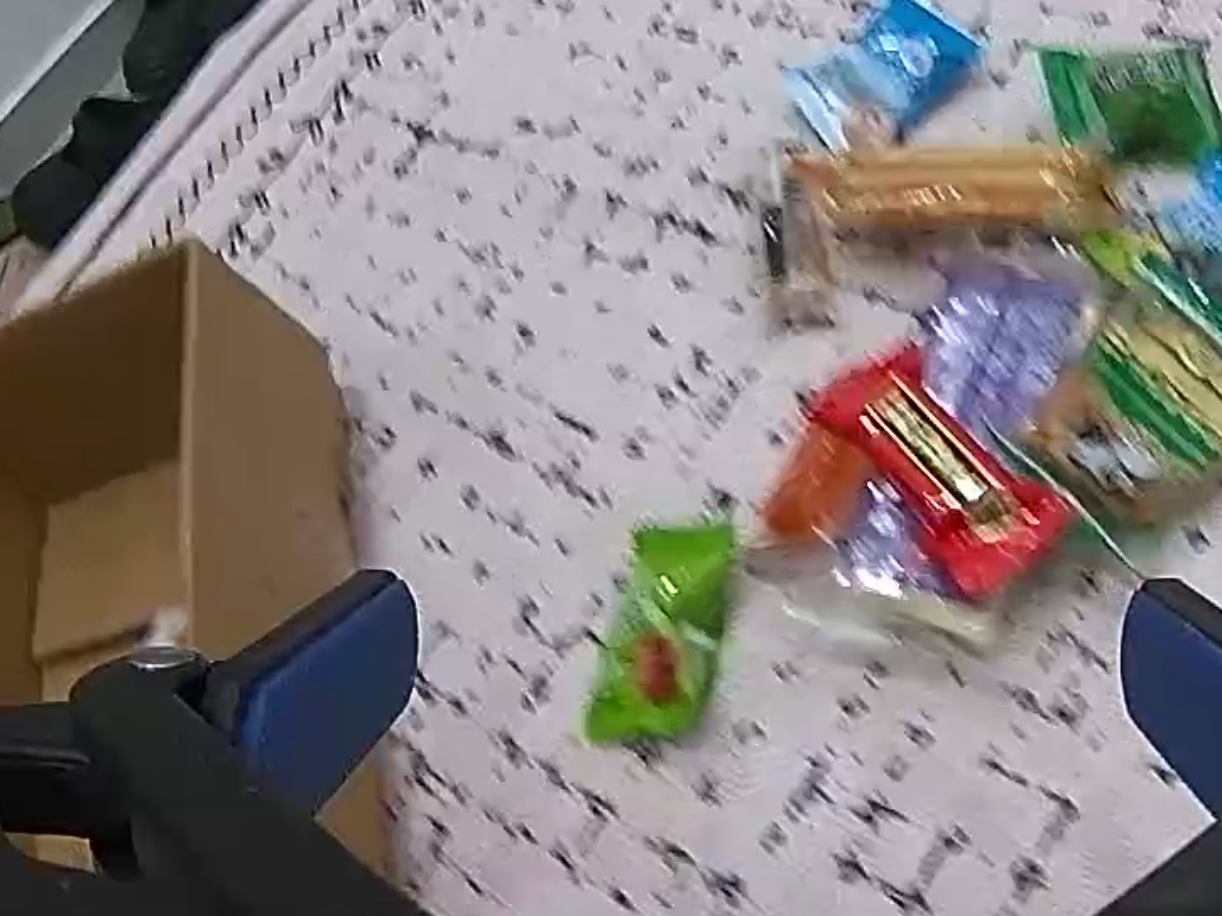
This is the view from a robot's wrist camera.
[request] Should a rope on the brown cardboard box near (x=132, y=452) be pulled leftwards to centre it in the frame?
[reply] no
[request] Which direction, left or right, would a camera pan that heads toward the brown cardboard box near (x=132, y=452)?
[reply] left
